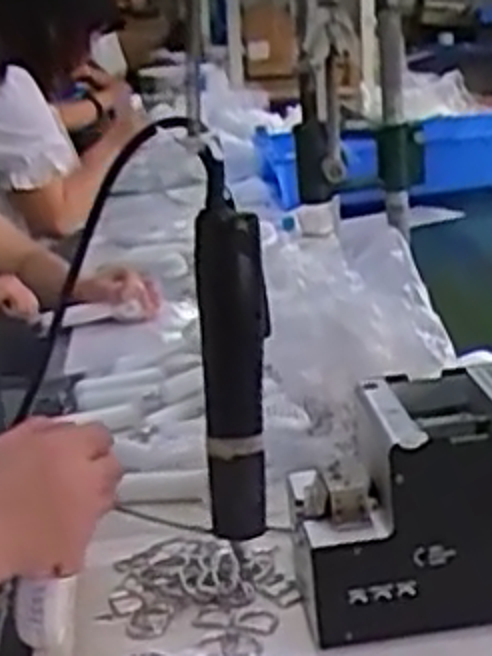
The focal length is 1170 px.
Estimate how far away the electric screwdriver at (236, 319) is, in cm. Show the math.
Edges: (211, 149), (238, 540)
Actual span across the view ≈ 23.1 cm
Apparent span = √((238 - 211)² + (540 - 149)²) = 392 px
Distance = focal length × actual span / apparent span = 1170 × 23.1 / 392 = 68.9 cm
